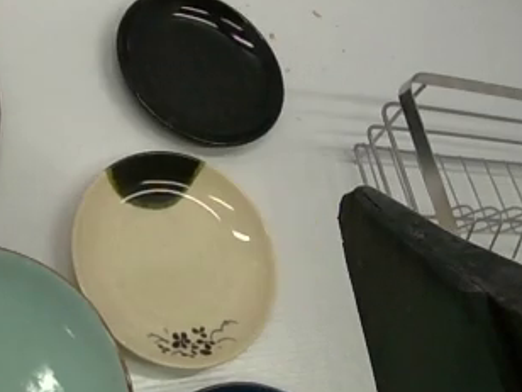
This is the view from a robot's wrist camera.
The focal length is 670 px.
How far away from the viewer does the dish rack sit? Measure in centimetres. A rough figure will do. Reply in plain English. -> The camera sees the dish rack at a depth of 68 cm.
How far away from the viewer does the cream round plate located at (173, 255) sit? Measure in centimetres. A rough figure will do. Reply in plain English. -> The camera sees the cream round plate located at (173, 255) at a depth of 46 cm.
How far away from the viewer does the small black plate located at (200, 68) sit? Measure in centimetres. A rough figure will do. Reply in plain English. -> The camera sees the small black plate located at (200, 68) at a depth of 55 cm.
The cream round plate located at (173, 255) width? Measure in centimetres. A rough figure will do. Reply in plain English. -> The span of the cream round plate located at (173, 255) from edge to edge is 15 cm.
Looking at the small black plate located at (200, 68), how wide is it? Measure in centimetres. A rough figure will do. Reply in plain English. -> The small black plate located at (200, 68) has a width of 15 cm.
